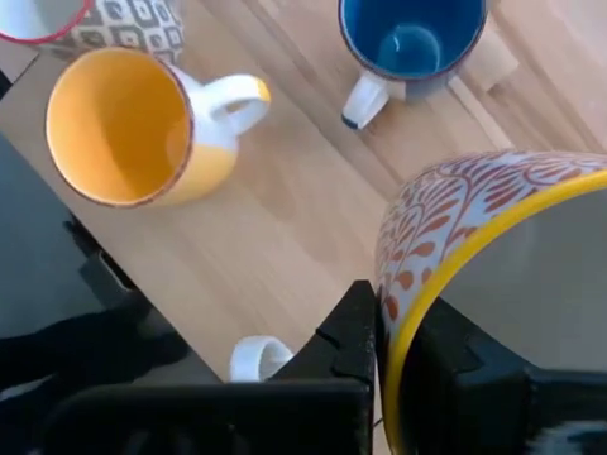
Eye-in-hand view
Q1. I need to know: is the patterned mug at (567, 303) nearer the camera than the spot at (194, 167) is? (yes/no)
A1. yes

Q2. Is the spot at (454, 397) nearer than 0.1 metres to the camera or not? (yes/no)
A2. yes

Q3. Need depth of the spot at (86, 320) from the camera. Give it in meters. A rough figure will do. Just the number.
A3. 1.33

Q4. distance from camera to the spot at (490, 432) (meters)? A rough figure will do. Just the number.
A4. 0.05

Q5. How far does the spot at (468, 94) lie from the point of view of this shot (meters)? A rough figure will do. Just the number.
A5. 0.33

Q6. how far away is the spot at (10, 240) from the camera in this shot
Give it in meters. A rough figure will do. Just the number.
A6. 1.39

Q7. how far away is the patterned mug at (567, 303) from the spot at (490, 432)
Give it in meters. A rough figure will do. Just the number.
A7. 0.10

